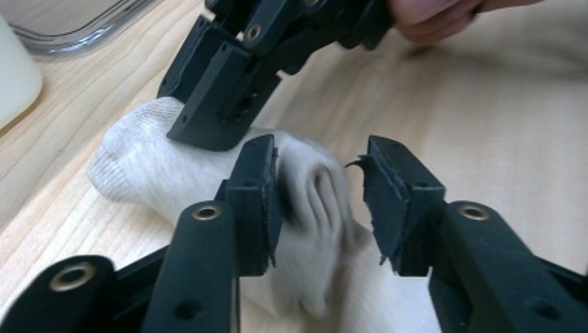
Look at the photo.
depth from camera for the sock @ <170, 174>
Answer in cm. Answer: Depth: 11.0 centimetres.
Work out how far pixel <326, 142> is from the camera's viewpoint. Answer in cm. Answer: Roughly 15.1 centimetres.
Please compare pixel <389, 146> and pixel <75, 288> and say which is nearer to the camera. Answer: Pixel <75, 288> is in front.
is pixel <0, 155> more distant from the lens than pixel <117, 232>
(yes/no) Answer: yes
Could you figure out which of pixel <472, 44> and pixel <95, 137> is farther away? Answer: It's pixel <472, 44>.
